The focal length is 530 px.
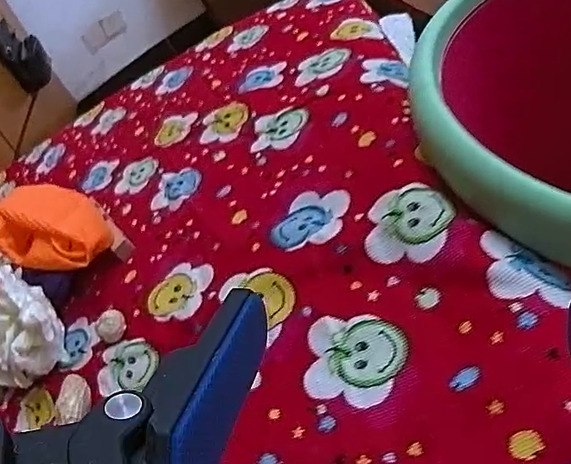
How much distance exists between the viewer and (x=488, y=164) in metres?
0.17

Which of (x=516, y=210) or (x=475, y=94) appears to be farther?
(x=475, y=94)

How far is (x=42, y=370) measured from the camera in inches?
9.95

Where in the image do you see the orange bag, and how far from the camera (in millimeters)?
[43, 228], 270 millimeters

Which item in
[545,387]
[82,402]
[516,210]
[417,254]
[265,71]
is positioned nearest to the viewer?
[545,387]

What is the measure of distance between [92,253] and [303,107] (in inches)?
5.63

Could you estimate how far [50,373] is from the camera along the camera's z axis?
0.865ft

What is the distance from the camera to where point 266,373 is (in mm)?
197

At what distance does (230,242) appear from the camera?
0.830ft

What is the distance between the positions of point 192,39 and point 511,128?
1949 millimetres

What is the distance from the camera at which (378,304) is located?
190 mm

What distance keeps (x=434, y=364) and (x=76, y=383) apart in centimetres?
16.5

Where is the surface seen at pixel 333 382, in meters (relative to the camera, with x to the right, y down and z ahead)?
(0.015, 0.052, 0.179)

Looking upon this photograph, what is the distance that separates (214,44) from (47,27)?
1751 mm

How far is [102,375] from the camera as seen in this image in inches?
9.58

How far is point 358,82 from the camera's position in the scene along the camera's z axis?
0.28 metres

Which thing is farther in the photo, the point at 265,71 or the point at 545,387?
the point at 265,71

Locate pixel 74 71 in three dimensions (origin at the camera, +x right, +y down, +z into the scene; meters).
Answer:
(-0.874, -0.594, 1.968)
